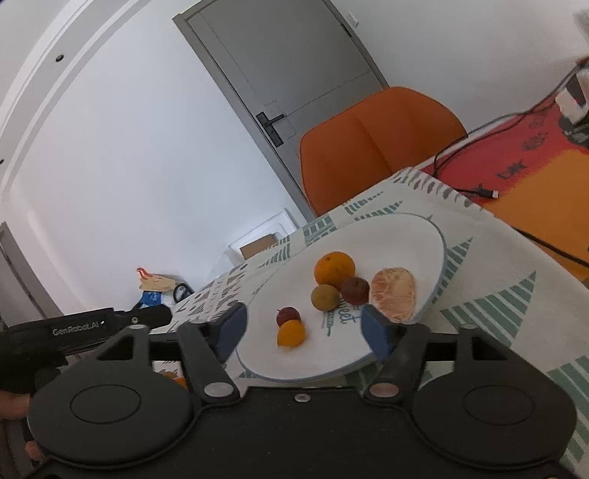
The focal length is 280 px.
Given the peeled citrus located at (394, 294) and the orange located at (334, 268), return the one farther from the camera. the orange
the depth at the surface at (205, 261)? approx. 1928 mm
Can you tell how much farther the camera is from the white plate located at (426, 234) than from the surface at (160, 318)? approx. 34 mm
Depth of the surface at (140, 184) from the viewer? approx. 1735 mm
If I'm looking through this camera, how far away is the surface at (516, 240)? approx. 172 mm
